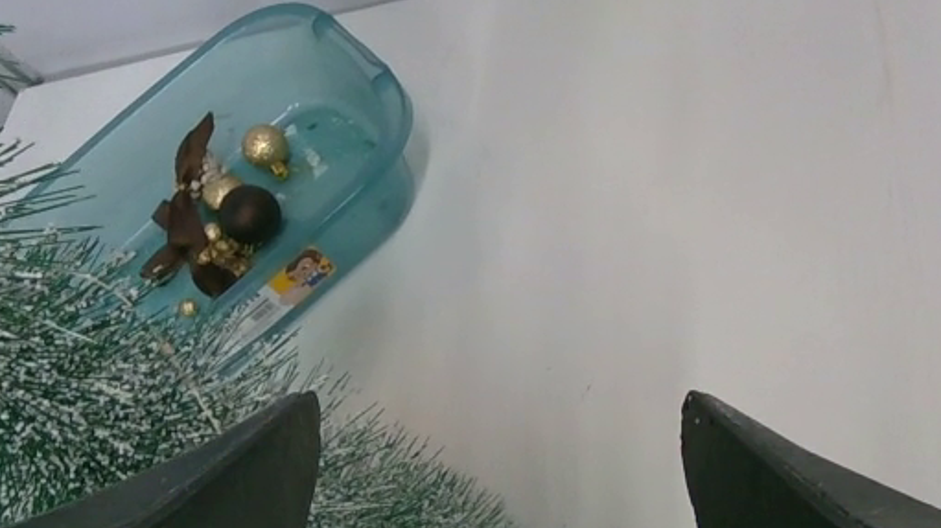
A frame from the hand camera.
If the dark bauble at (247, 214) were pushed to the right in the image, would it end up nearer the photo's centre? yes
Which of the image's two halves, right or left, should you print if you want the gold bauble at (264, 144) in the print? left
